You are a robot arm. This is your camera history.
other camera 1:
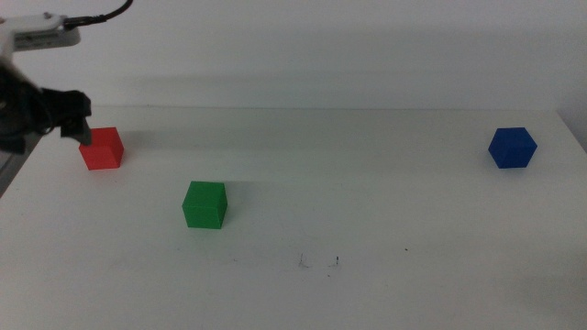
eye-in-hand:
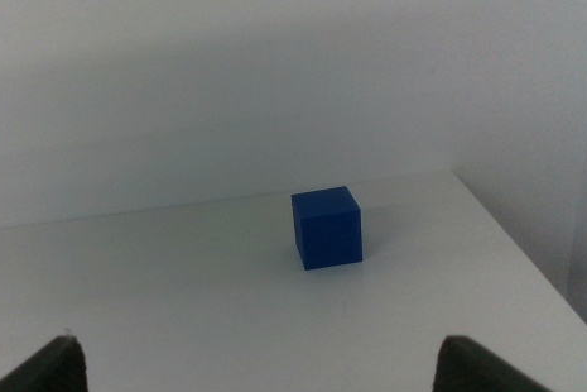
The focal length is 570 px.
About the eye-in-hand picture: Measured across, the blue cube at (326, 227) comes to 2 inches.
